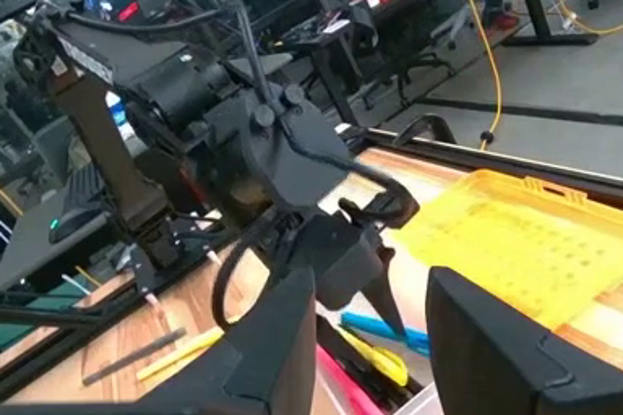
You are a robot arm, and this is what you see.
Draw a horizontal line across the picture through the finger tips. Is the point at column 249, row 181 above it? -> yes
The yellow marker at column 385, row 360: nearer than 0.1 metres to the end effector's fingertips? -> no
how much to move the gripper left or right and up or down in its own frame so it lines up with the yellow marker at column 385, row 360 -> right by 0.042 metres / down by 0.215 metres
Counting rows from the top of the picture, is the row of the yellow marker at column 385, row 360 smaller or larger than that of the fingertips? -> larger
